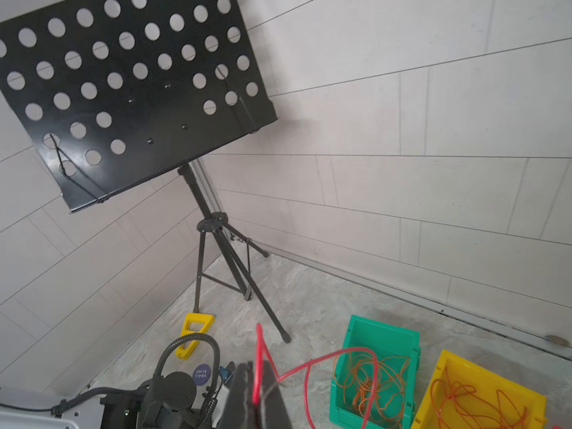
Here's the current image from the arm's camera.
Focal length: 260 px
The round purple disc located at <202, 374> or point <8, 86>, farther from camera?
round purple disc located at <202, 374>
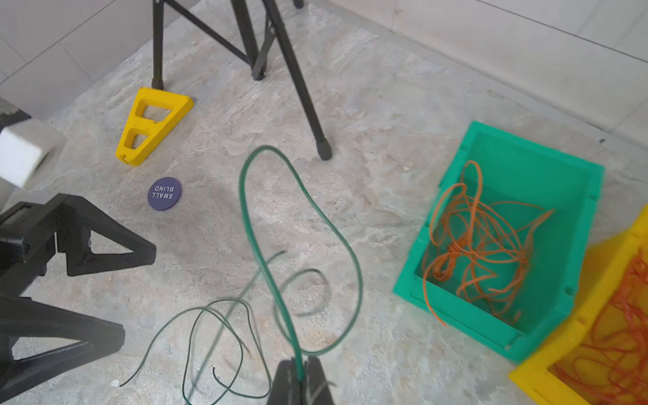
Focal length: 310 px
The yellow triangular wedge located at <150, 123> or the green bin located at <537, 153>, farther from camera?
yellow triangular wedge
